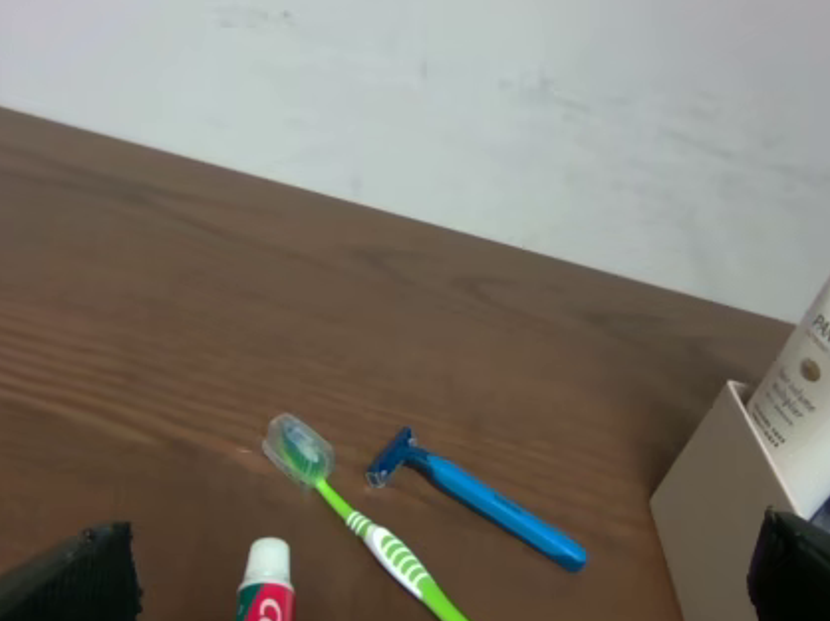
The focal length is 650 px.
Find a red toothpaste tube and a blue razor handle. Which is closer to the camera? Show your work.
Red toothpaste tube: at (265, 592), depth: about 23.9 cm
Blue razor handle: at (451, 479), depth: about 32.7 cm
Depths: 23.9 < 32.7
Closer to the camera: red toothpaste tube
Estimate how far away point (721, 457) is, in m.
0.311
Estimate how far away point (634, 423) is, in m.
0.435
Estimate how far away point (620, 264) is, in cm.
63.4
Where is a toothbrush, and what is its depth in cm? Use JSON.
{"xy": [296, 449], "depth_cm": 31.5}
